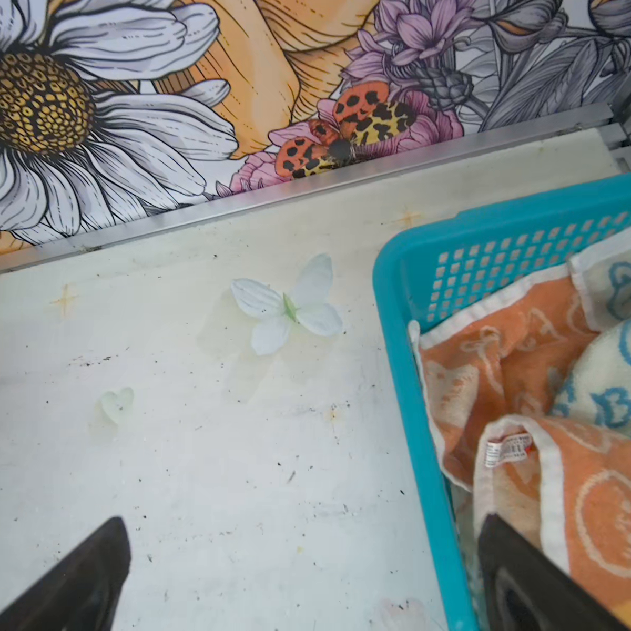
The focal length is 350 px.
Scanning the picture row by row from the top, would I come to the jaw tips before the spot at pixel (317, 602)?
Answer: yes
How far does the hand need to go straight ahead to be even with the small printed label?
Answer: around 4.1 inches
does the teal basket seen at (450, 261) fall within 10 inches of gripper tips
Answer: yes
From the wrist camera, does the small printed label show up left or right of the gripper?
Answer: right
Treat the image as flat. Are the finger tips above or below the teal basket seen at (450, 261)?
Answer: below
